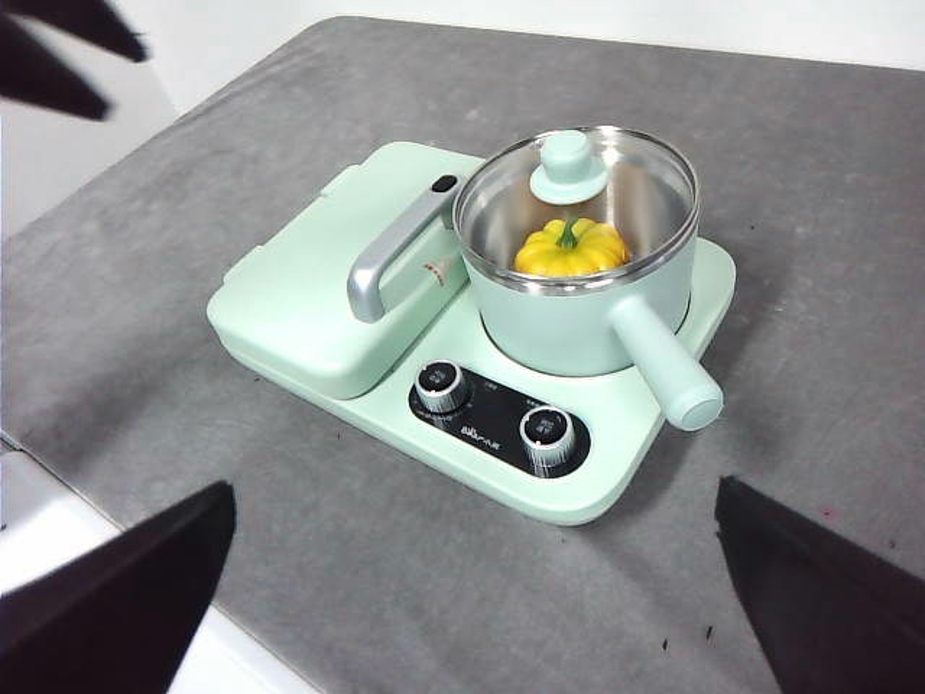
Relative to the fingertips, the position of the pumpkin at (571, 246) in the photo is higher.
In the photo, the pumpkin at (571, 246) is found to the right of the gripper.
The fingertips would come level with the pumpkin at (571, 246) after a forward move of 33.5 cm.
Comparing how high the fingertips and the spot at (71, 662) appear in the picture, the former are higher.
